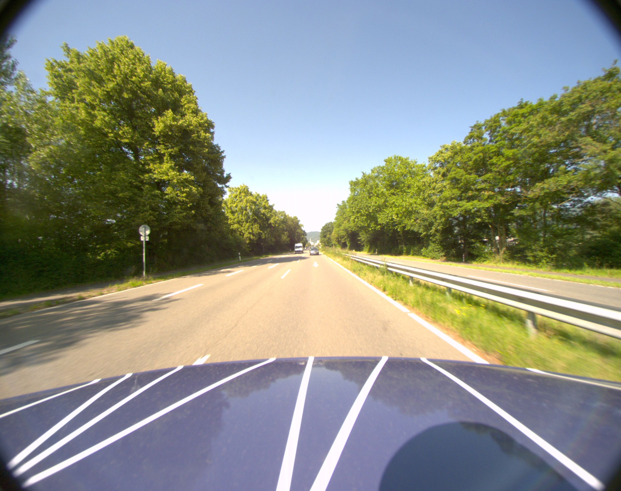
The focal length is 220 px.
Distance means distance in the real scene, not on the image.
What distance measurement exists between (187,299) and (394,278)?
26.3ft

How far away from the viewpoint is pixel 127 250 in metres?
18.0

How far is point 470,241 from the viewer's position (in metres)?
26.7

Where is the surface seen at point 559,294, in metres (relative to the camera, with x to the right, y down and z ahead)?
(9.21, 1.73, 8.11)

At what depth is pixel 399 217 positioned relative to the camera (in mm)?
39034

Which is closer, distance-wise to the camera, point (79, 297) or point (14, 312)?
point (14, 312)

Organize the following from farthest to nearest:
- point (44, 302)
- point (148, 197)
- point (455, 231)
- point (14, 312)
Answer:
point (455, 231) > point (148, 197) > point (44, 302) > point (14, 312)

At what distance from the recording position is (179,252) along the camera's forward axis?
22144 millimetres

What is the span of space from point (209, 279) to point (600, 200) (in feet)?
78.3

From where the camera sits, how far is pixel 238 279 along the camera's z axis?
487 inches

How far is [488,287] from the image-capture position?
925cm

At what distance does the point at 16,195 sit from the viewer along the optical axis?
10770 mm

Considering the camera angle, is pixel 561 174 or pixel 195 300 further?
pixel 561 174

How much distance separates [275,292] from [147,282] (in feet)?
27.4

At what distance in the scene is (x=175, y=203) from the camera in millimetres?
16531

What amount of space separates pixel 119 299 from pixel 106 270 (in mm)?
8066

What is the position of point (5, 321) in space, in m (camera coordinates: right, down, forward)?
(-8.30, 1.98, 5.90)

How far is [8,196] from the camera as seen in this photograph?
30.6ft

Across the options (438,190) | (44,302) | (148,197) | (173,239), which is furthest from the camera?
(438,190)

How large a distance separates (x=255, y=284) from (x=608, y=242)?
28.2 meters

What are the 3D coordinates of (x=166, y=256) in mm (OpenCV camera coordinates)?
(-14224, 845, 21383)

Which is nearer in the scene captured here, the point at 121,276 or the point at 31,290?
the point at 31,290

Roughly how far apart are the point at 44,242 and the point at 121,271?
15.2 ft
